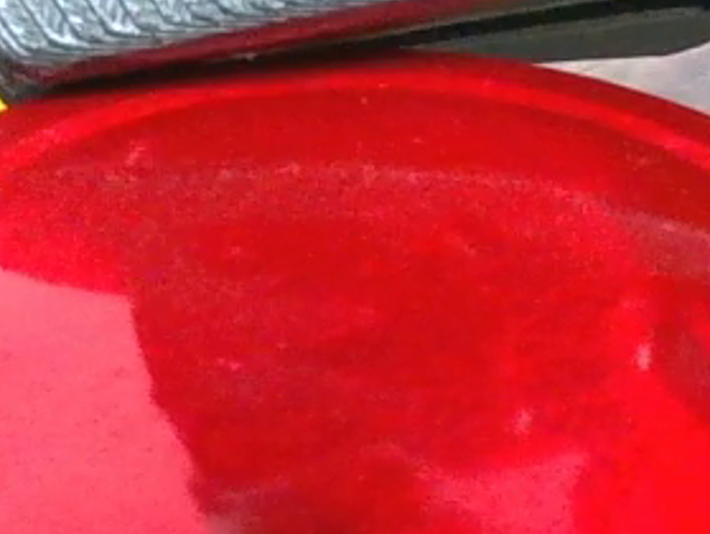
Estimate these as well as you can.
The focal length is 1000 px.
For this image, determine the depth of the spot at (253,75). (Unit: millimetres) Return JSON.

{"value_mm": 75}

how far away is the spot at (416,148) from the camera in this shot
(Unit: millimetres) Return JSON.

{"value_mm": 68}

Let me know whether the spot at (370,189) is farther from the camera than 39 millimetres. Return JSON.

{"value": true}

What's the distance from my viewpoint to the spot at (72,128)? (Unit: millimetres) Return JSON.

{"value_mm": 67}

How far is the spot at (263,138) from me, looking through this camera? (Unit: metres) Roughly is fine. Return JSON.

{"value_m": 0.07}

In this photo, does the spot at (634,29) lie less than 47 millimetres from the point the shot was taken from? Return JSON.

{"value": false}

